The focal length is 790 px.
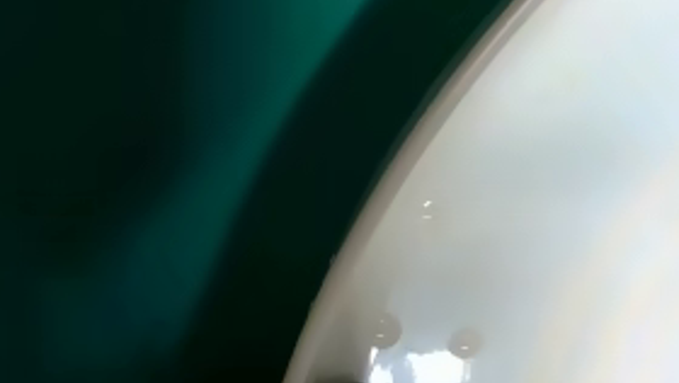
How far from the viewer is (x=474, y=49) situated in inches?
3.35

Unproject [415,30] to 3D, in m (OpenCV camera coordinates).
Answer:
(0.008, -0.017, 0.084)

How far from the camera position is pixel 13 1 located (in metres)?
0.076

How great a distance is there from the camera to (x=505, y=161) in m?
0.088

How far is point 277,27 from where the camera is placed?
8.3cm

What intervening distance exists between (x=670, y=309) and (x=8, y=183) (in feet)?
0.259

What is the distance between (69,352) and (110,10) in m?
0.041

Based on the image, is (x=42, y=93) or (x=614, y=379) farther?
(x=614, y=379)

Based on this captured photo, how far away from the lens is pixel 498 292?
0.306 ft

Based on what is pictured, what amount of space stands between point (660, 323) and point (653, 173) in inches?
0.77

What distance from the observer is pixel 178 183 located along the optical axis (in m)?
0.087

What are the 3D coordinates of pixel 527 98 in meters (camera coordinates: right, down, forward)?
(0.020, -0.010, 0.087)

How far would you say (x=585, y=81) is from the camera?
8.7 centimetres

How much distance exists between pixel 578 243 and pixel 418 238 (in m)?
0.019

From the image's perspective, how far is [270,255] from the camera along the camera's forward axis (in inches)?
3.54

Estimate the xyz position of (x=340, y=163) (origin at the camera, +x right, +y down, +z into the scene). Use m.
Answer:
(0.000, -0.003, 0.088)

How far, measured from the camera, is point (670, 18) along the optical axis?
87mm

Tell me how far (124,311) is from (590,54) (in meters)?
0.060

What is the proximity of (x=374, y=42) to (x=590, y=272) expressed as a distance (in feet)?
0.124
